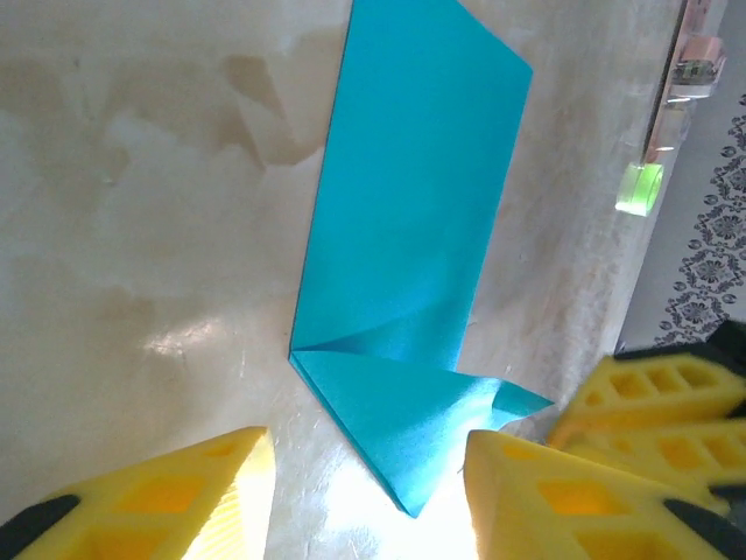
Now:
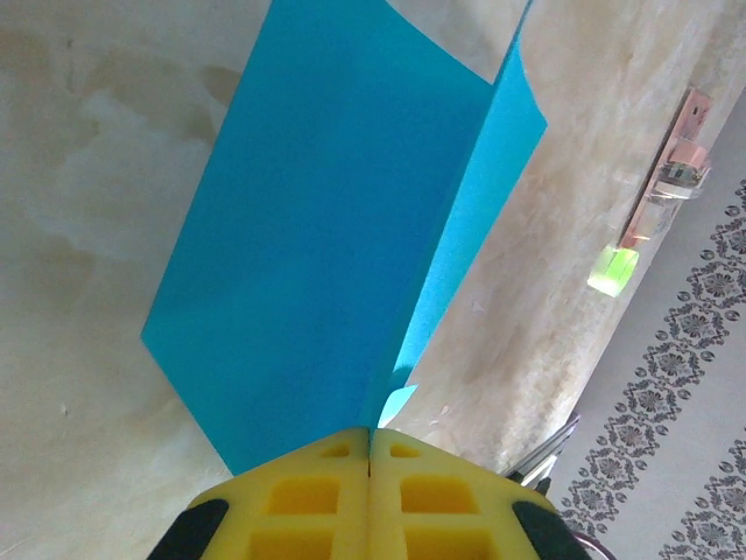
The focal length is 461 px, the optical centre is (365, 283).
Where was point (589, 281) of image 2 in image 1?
[619, 207]
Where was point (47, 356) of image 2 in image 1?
[128, 419]
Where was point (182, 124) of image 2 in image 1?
[213, 130]
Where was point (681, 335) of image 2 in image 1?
[715, 240]
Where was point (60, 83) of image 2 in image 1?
[76, 113]
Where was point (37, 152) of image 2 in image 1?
[70, 199]
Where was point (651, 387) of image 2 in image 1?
[693, 299]
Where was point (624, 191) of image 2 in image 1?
[640, 105]
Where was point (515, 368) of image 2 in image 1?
[565, 311]
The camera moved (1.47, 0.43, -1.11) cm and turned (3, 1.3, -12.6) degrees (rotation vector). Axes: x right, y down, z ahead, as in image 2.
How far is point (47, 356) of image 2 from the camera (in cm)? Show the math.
Match in image 1: (128, 419)
Lens distortion: small
Without the rotation = (128, 419) rotated by (-3, -1.3, 12.6) degrees = (84, 389)
Shift in x = 84 - 47 = 37 px
Pixels from centre = 84 - 365 = -281 px
Depth = (focal length * move right - pixels from centre * move ahead) / shift = (461 * 1.47 - (-281) * (-1.11)) / 37 = (677.67 - 311.91) / 37 = 365.76 / 37 = 9.9 cm
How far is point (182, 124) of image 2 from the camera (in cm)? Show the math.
Match in image 1: (213, 130)
Lens distortion: small
Without the rotation = (213, 130) rotated by (-3, -1.3, 12.6) degrees = (238, 125)
Shift in x = 238 - 182 = 56 px
Pixels from centre = 238 - 365 = -127 px
Depth = (focal length * move right - pixels from centre * move ahead) / shift = (461 * 1.47 - (-127) * (-1.11)) / 56 = (677.67 - 140.97) / 56 = 536.7 / 56 = 9.6 cm
